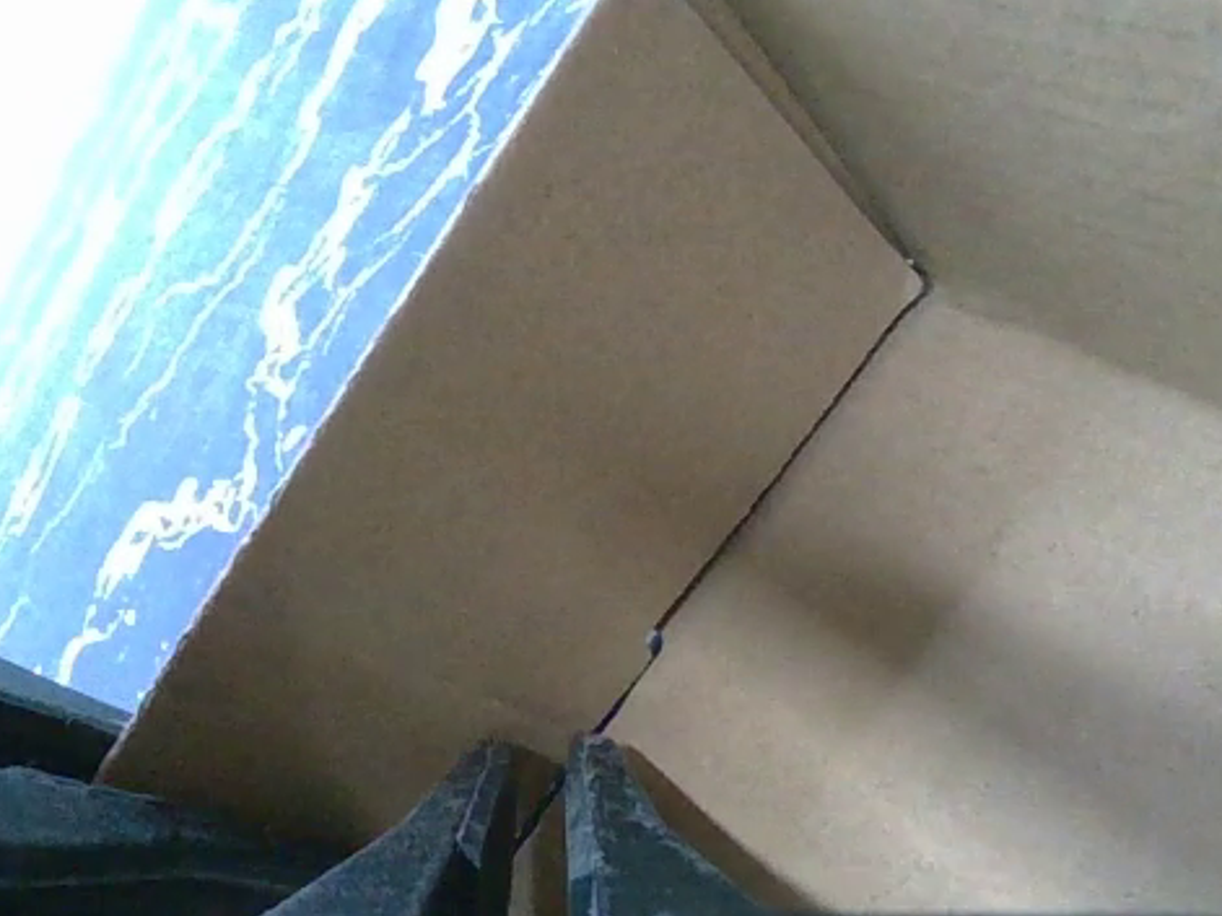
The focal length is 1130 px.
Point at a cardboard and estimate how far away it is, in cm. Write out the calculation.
Position in the image: (662, 289)
Endpoints: (309, 835), (777, 114)
Apparent size = √((777 − 309)² + (835 − 114)²) = 860 px
True size ≈ 10.0 cm
Distance from the camera = focal length × true size / apparent size = 1130 × 10.0 / 860 = 13.1 cm
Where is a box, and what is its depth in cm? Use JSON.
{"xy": [1184, 626], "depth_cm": 11.0}
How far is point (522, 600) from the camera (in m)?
0.140
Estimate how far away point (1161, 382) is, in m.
0.119
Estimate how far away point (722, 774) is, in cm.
14.1
